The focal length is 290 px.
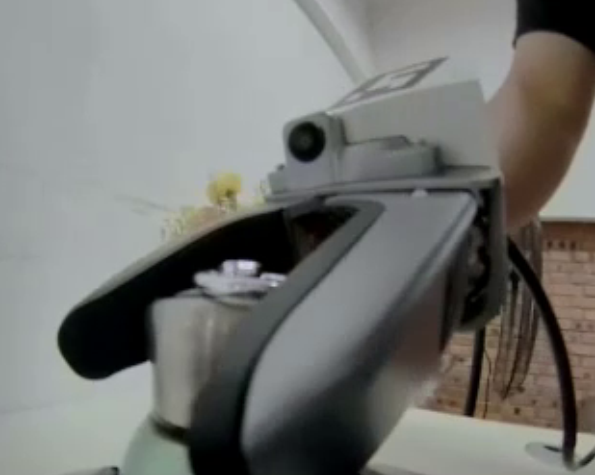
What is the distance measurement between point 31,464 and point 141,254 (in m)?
0.32

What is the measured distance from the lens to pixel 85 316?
0.09 meters

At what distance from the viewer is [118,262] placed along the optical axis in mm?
364

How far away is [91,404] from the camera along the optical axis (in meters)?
0.27

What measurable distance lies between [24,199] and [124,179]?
0.15m

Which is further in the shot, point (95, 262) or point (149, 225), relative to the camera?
point (149, 225)

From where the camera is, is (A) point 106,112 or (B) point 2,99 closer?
(B) point 2,99

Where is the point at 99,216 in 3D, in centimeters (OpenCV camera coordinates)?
(-26.6, -4.5, 35.0)

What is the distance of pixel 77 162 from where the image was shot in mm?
334

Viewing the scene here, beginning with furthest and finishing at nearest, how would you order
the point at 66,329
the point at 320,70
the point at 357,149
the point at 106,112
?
the point at 320,70 → the point at 106,112 → the point at 357,149 → the point at 66,329

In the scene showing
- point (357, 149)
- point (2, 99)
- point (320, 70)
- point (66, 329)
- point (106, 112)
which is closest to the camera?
point (66, 329)

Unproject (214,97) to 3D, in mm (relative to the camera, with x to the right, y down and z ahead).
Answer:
(-158, -302, 603)

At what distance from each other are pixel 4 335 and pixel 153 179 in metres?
0.32

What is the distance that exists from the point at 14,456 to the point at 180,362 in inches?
10.66

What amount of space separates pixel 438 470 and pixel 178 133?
0.63 m

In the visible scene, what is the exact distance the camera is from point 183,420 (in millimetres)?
52

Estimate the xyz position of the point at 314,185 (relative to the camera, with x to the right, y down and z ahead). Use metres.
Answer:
(0.008, -0.025, 0.146)

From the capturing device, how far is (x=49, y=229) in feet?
0.94

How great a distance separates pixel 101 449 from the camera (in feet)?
0.59

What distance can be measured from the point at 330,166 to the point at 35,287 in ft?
1.14

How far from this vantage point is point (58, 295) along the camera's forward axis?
0.917 feet

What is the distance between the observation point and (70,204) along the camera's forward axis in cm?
31.6
